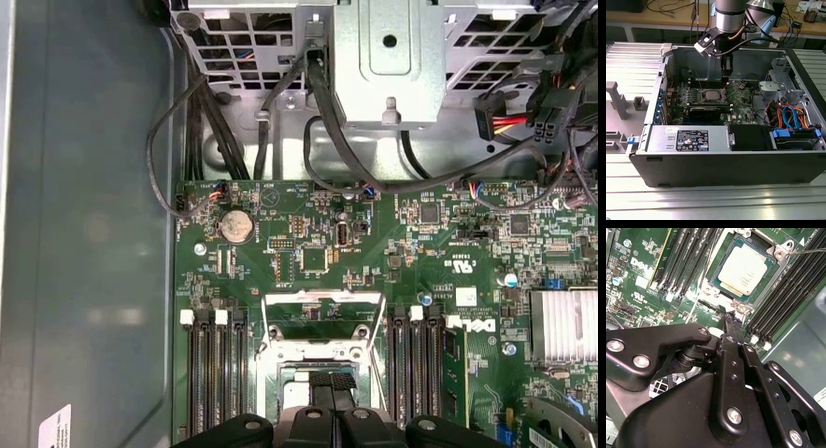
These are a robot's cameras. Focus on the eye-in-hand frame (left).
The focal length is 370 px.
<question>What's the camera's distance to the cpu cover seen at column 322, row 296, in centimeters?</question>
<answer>It's roughly 23.2 centimeters from the lens.</answer>
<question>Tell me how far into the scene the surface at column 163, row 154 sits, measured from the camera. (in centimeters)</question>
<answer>Roughly 22.4 centimeters.</answer>
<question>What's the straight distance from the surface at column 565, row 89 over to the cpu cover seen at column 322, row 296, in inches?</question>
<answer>6.3 inches</answer>
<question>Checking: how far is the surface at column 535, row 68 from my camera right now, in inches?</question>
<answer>Approximately 6.5 inches.</answer>
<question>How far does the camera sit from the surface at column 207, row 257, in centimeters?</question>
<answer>The depth is 23.5 centimeters.</answer>
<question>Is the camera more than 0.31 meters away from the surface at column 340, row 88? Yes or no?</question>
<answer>no</answer>
